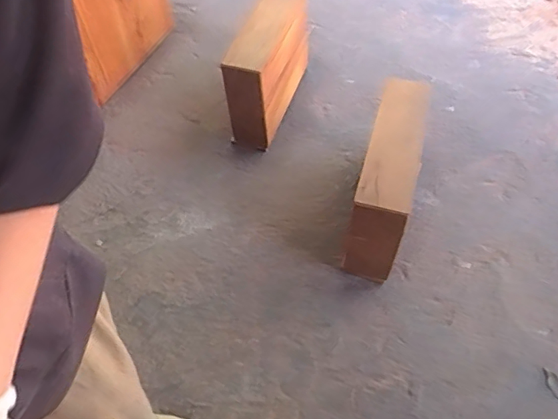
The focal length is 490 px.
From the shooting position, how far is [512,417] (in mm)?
1128

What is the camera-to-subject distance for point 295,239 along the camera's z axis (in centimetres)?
139.2

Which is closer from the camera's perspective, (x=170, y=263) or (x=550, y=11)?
(x=170, y=263)

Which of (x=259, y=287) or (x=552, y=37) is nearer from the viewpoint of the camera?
(x=259, y=287)

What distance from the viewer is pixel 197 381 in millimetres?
1172

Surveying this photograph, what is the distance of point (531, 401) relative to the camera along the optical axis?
1148 millimetres

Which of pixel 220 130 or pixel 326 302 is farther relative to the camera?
pixel 220 130

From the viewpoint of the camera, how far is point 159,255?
1.372 metres

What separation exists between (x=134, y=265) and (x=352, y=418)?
692 mm

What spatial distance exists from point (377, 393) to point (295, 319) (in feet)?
0.858

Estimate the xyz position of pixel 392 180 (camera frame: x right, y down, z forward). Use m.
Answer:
(0.253, -0.064, 1.094)

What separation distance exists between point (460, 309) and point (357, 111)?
0.737 metres

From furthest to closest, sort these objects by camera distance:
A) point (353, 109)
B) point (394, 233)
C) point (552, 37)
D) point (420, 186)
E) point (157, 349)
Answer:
point (552, 37) → point (353, 109) → point (420, 186) → point (157, 349) → point (394, 233)

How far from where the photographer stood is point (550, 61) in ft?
6.243

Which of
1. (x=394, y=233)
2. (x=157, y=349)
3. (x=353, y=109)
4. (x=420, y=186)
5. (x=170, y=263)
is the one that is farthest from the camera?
(x=353, y=109)

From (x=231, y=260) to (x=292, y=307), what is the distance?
21.8 centimetres

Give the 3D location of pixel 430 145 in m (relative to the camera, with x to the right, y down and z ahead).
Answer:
(0.495, -0.210, 1.608)

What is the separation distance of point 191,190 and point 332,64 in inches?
29.84

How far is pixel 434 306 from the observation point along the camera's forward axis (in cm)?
128.4

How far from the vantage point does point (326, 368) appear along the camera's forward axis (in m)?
1.189

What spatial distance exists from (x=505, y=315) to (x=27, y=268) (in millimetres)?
1252

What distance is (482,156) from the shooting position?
1.596 m

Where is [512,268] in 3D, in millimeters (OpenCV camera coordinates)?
(647, 164, 1367)
